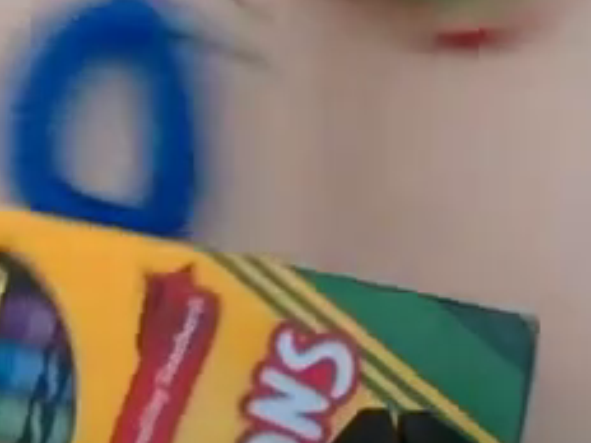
How much distance lies between the crayon box @ (169,436) and the surface at (215,281), point to point (cm)?
2.3 cm
How far from the camera would you say the crayon box @ (169,436) is (cm)?
11.3 cm
Any idea how far the surface at (57,441) is from the surface at (322,253) (cm)?
5.9 cm
distance from the surface at (154,385) to the surface at (531,52) (cm)?
9.6 cm
closer one? the surface at (154,385) / the surface at (322,253)
The surface at (154,385)
